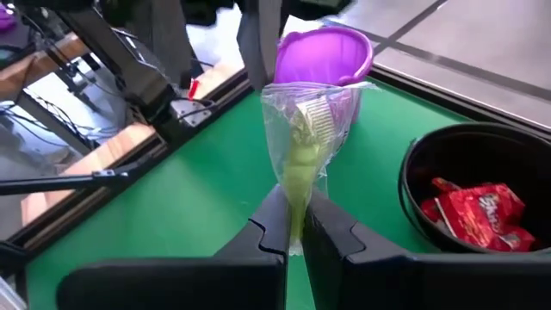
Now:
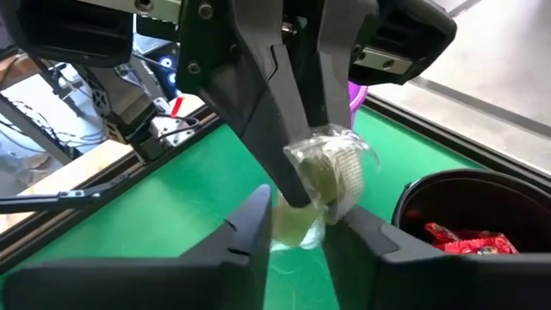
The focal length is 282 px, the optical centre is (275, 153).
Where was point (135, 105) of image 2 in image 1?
[153, 87]
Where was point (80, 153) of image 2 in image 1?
[99, 145]
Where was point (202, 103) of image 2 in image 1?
[216, 86]
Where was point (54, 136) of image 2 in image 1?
[75, 130]
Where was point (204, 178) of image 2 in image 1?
[223, 154]
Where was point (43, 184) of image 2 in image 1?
[74, 169]
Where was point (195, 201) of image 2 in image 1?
[215, 175]
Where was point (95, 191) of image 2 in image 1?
[124, 170]
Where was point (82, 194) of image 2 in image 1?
[112, 173]
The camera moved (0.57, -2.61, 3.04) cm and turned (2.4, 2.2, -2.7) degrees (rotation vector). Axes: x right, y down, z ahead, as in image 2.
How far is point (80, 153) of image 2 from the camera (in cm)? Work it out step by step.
Match in image 1: (99, 145)
Lens distortion: small
Without the rotation = (99, 145) rotated by (-2.4, -2.2, 2.7) degrees = (84, 148)
Shift in y = 148 - 153 = -5 px, too small to triangulate
Estimated depth: about 154.4 cm
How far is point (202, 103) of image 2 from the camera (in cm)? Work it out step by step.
Match in image 1: (216, 86)
Lens distortion: small
Without the rotation = (216, 86) rotated by (-2.4, -2.2, 2.7) degrees = (208, 95)
Shift in y = 95 - 103 = -8 px, too small to triangulate
Estimated depth: about 64.7 cm
